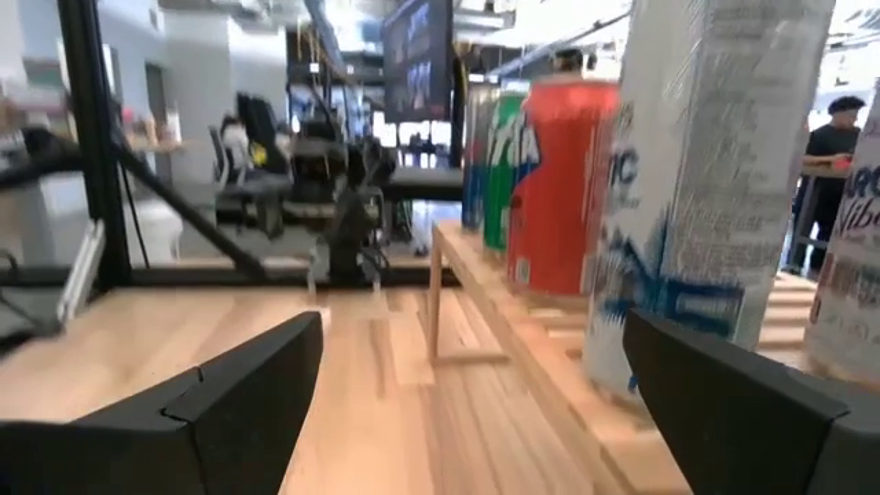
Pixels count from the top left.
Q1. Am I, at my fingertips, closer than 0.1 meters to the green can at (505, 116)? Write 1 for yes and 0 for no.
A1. 0

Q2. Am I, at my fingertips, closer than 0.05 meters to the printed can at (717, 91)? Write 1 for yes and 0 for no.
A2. 0

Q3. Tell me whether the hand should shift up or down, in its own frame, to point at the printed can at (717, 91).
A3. up

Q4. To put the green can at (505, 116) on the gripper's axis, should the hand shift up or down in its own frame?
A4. up

